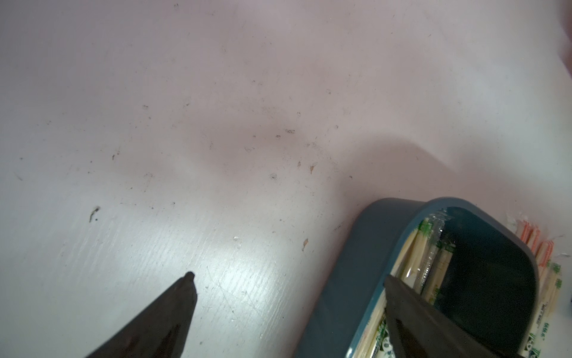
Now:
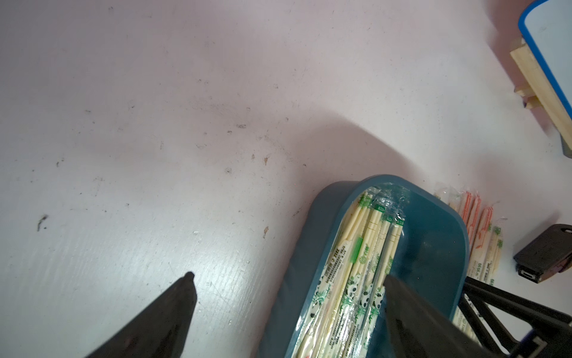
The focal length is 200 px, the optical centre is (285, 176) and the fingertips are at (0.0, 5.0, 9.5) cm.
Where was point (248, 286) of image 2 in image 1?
[282, 300]
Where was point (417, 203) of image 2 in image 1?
[477, 230]
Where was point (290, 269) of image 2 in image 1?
[329, 286]
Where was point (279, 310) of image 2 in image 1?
[317, 330]
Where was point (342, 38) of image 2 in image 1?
[401, 44]
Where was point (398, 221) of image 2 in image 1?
[448, 247]
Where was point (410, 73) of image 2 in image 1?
[471, 85]
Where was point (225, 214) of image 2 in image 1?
[266, 221]
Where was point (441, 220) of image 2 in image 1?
[505, 252]
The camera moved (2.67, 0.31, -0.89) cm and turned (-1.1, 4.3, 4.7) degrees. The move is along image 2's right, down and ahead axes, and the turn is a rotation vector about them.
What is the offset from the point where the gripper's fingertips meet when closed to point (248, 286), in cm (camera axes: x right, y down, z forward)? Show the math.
Match in image 1: (282, 300)
Lens distortion: small
With the camera's turn undone = (282, 300) rotated by (1.1, -4.3, -4.7) degrees = (277, 295)
Disparity in x = 277 - 248 = 29 px
Pixels from centre = 277 - 285 = -8 px
Depth = (focal length * move right - pixels from centre * move ahead) / disparity = (200 * 2.67 - (-8) * (-0.89)) / 29 = (534 - 7.12) / 29 = 526.88 / 29 = 18.2 cm
Right of the camera: about -3.4 cm
Down from the camera: about 9.4 cm
From the fingertips = (right, down, depth) - fingertips = (-3.4, 9.4, 18.2) - (0.0, 5.0, 9.5) = (-3.4, 4.4, 8.7) cm
Between the fingers? no
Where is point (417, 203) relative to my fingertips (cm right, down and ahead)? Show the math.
Match in image 1: (477, 230)
Lens distortion: small
With the camera's turn undone = (477, 230) rotated by (1.1, -4.3, -4.7) degrees = (453, 208)
Disparity in x = 453 - 417 = 36 px
Pixels from centre = 453 - 285 = 168 px
Depth = (focal length * move right - pixels from centre * move ahead) / disparity = (200 * 2.67 - 168 * (-0.89)) / 36 = (534 - (-149.52)) / 36 = 683.52 / 36 = 19.0 cm
Right of the camera: about 12.6 cm
Down from the camera: about 2.4 cm
From the fingertips = (right, down, depth) - fingertips = (12.6, 2.4, 19.0) - (0.0, 5.0, 9.5) = (12.6, -2.6, 9.5) cm
Between the fingers? no
